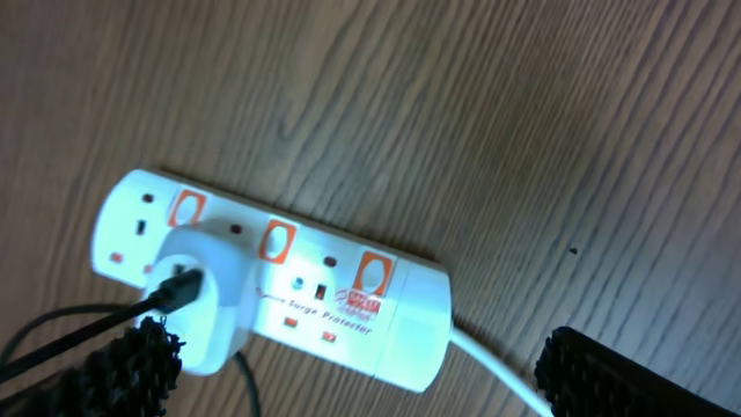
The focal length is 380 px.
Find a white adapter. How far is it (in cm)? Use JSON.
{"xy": [338, 295], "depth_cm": 19.8}
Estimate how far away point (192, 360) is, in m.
0.173
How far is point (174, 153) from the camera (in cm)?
23.1
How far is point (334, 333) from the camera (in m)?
0.200
